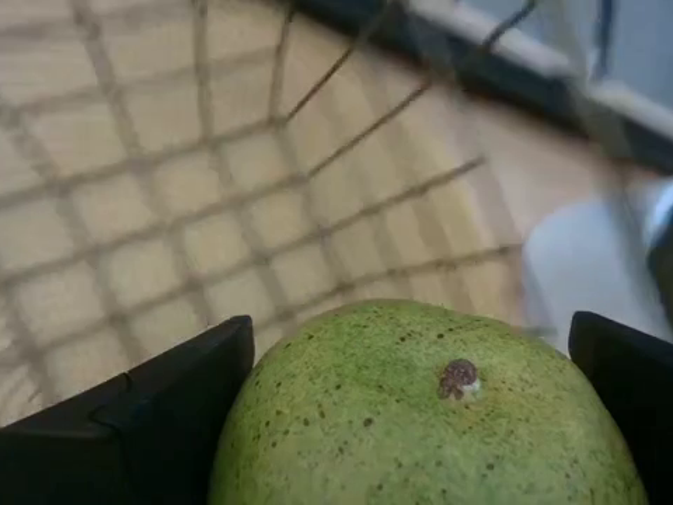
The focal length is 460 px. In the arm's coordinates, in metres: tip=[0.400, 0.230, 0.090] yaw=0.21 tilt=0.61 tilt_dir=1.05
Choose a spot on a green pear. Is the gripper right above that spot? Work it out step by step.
Green pear: pixel (428, 407)
Spot straight below the gripper: (410, 336)
Gap right in the picture ≈ -0.019 m, ignoring height (the point only appears right of the landing spot because of the viewpoint)
Gap up in the picture ≈ -0.006 m
Picture right, in the arm's axes = (cos(yaw), sin(yaw)) = (cos(0.21), sin(0.21)) = (0.978, 0.208)
Picture up, in the arm's axes = (-sin(yaw), cos(yaw)) = (-0.208, 0.978)
Move = gap right × picture right + gap up × picture up = -0.019 × (0.978, 0.208) + (-0.006) × (-0.208, 0.978) = (-0.017, -0.010) m
Target = tip + move = (0.400, 0.230) + (-0.017, -0.010) = (0.383, 0.220) m
Length of the move = √((-0.017)² + (-0.010)²) = 0.01972 m
Lined up (within 0.02 m)? 0.01972 < 0.02, so yes
